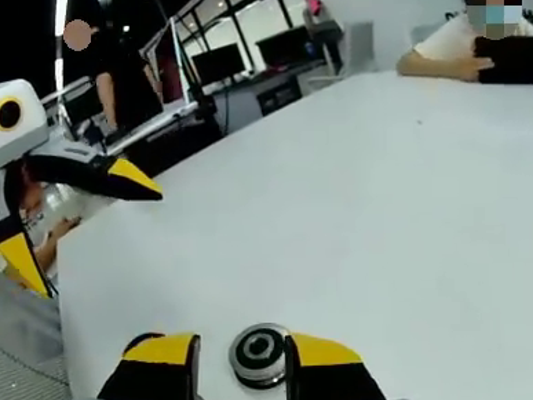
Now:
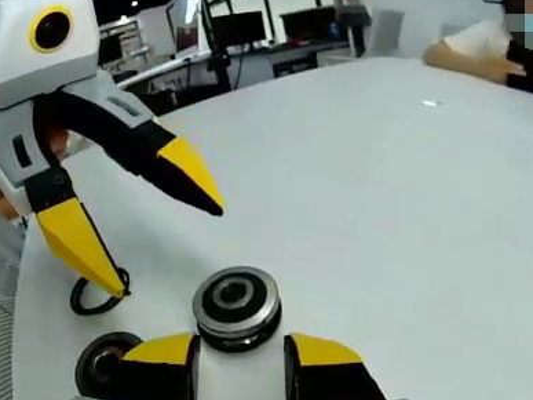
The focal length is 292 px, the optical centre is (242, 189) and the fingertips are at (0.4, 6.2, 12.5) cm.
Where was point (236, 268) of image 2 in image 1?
[260, 324]
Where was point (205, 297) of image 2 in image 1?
[238, 350]
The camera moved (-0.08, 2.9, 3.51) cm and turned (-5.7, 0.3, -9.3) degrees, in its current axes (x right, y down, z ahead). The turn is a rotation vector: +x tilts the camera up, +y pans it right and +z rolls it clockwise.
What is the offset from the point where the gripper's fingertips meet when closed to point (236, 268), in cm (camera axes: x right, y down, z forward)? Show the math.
Same point in image 1: (260, 324)
Lens distortion: too large to triangulate
Depth by eye ≈ 14.7 cm
Right of the camera = (x - centre x) * depth / focal length = (236 - 242) * 14.7 / 292 = -0.3 cm
Down from the camera = (y - centre y) * depth / focal length = (268 - 189) * 14.7 / 292 = 4.0 cm
Offset = (right, down, depth) - fingertips = (-0.3, 4.0, 14.7) - (0.4, 6.2, 12.5) = (-0.7, -2.2, 2.2) cm
Between the fingers? no
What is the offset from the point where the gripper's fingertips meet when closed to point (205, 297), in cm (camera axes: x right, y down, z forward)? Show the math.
Same point in image 1: (238, 350)
Lens distortion: too large to triangulate
Depth by eye ≈ 13.4 cm
Right of the camera ≈ -1.8 cm
Down from the camera ≈ 5.2 cm
Offset = (right, down, depth) - fingertips = (-1.8, 5.2, 13.4) - (0.4, 6.2, 12.5) = (-2.2, -1.0, 0.9) cm
Between the fingers? maybe
